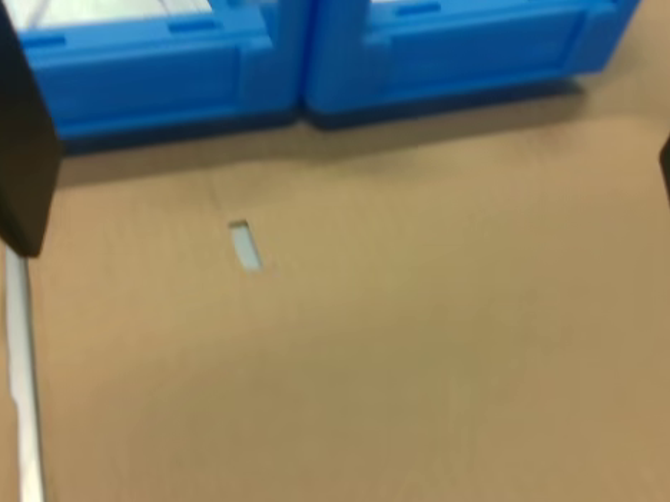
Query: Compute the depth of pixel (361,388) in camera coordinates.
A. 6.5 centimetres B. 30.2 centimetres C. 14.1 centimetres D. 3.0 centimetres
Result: B. 30.2 centimetres
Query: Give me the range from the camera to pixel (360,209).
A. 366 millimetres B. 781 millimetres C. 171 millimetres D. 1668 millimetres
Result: A. 366 millimetres
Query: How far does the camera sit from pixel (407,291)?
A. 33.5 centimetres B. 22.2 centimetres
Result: A. 33.5 centimetres
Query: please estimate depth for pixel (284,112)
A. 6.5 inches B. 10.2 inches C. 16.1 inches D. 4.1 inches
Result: C. 16.1 inches
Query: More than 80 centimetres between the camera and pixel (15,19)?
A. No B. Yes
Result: A. No
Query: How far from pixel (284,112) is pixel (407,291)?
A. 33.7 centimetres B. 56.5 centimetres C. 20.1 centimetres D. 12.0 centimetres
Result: D. 12.0 centimetres
